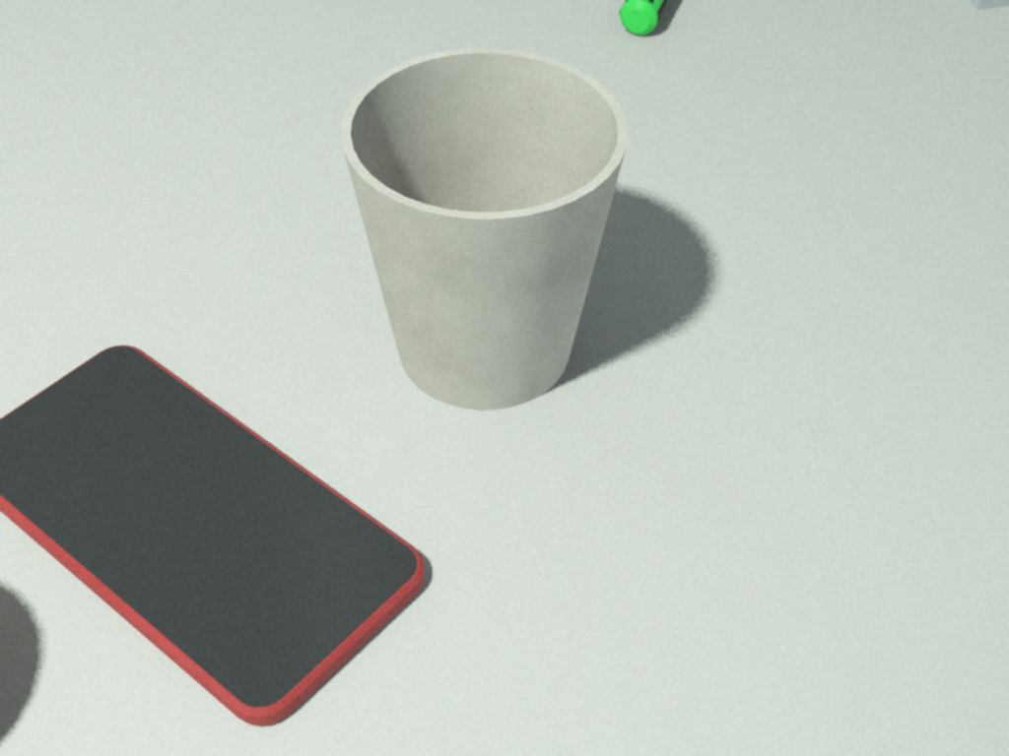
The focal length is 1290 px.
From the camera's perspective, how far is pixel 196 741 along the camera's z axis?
0.356 m

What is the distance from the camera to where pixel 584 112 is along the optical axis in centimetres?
41.7

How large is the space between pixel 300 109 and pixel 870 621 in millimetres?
325

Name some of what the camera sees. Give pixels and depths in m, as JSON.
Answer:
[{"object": "cup", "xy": [484, 270], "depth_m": 0.382}]

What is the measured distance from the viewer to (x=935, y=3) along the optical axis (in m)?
0.628

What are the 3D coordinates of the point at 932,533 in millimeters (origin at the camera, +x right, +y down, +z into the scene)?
(136, 49, 409)

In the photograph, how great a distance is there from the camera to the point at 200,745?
1.167 feet

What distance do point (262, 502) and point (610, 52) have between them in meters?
0.296

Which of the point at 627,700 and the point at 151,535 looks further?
the point at 151,535

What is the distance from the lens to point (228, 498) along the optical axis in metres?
0.404

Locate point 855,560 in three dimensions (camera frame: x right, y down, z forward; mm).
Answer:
(109, 57, 401)

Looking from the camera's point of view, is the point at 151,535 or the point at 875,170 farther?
the point at 875,170

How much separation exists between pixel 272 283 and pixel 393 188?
0.078 meters

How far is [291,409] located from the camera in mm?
441

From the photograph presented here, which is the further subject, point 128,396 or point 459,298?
point 128,396

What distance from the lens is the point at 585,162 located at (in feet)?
1.391

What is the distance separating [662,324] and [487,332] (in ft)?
0.300

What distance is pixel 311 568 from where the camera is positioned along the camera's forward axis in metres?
0.387
